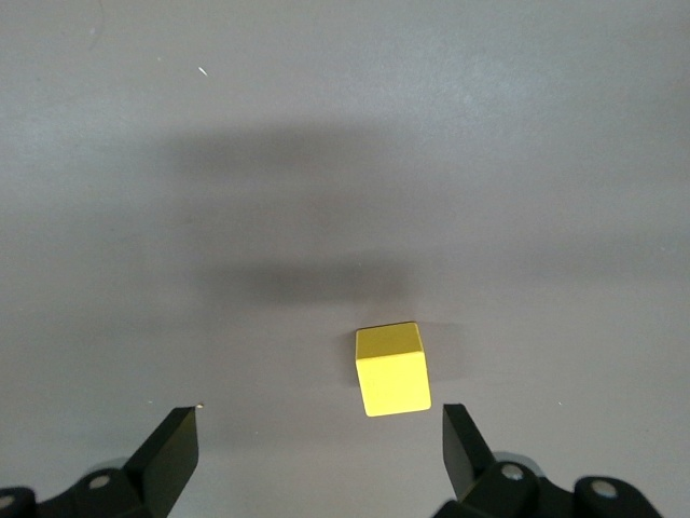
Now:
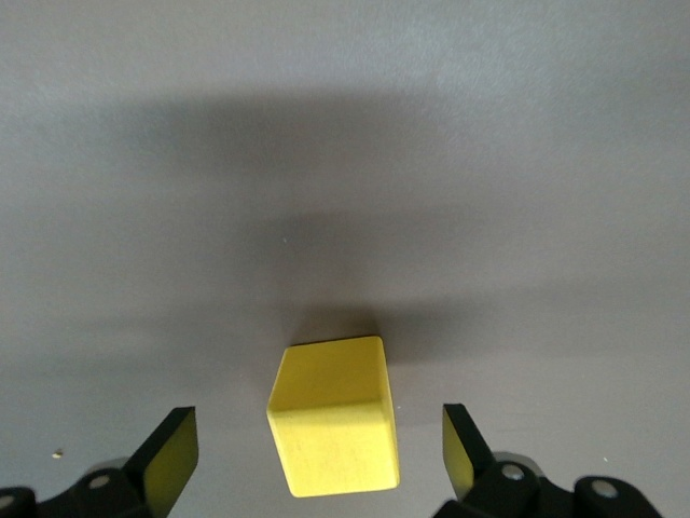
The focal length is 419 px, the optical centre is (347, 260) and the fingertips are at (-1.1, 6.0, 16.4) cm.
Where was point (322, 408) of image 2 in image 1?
[385, 356]
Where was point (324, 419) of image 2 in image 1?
[386, 362]
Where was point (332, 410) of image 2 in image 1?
[391, 356]
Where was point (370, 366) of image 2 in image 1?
[411, 336]
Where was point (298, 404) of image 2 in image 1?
[370, 354]
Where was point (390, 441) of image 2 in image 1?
[425, 376]
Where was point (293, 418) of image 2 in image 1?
[369, 362]
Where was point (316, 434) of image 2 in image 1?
[382, 373]
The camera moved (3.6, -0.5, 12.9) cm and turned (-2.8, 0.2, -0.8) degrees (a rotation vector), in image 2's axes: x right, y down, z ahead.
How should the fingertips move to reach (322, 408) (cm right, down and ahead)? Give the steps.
Same point in image 1: (385, 356)
Lens distortion: small
With the camera's turn undone = (385, 356) rotated by (2.8, -0.2, 0.8) degrees = (382, 335)
Parallax in y = 335 - 408 = -73 px
Pixels from centre = 335 - 260 = 75 px
Depth = (focal length * move down - pixels from centre * move ahead) / parallax = (419 * (-0.5) - 75 * 12.9) / (-73) = (-209.5 - 967.5) / (-73) = -1177 / (-73) = 16.1 cm
Right of the camera = (x - centre x) * depth / focal length = (322 - 347) * 16.1 / 419 = -1.0 cm
Down from the camera = (y - centre y) * depth / focal length = (408 - 260) * 16.1 / 419 = 5.7 cm
Offset = (right, down, depth) - fingertips = (-1.0, 5.7, 16.1) - (-1.1, 6.0, 16.4) = (0.1, -0.3, -0.3) cm
Is that point where the fingertips would close? yes
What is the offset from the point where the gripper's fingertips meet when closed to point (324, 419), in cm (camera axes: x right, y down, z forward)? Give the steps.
Same point in image 1: (386, 362)
Lens distortion: small
With the camera's turn undone = (386, 362) rotated by (2.8, -0.2, 0.8) degrees = (383, 341)
Parallax in y = 341 - 419 = -78 px
Pixels from centre = 341 - 260 = 81 px
Depth = (focal length * move down - pixels from centre * move ahead) / parallax = (419 * (-0.5) - 81 * 12.9) / (-78) = (-209.5 - 1044.9) / (-78) = -1254.4 / (-78) = 16.1 cm
Right of the camera = (x - centre x) * depth / focal length = (324 - 347) * 16.1 / 419 = -0.9 cm
Down from the camera = (y - centre y) * depth / focal length = (419 - 260) * 16.1 / 419 = 6.1 cm
Offset = (right, down, depth) - fingertips = (-0.9, 6.1, 16.1) - (-1.1, 6.0, 16.4) = (0.2, 0.1, -0.3) cm
Is that point where the fingertips would close? yes
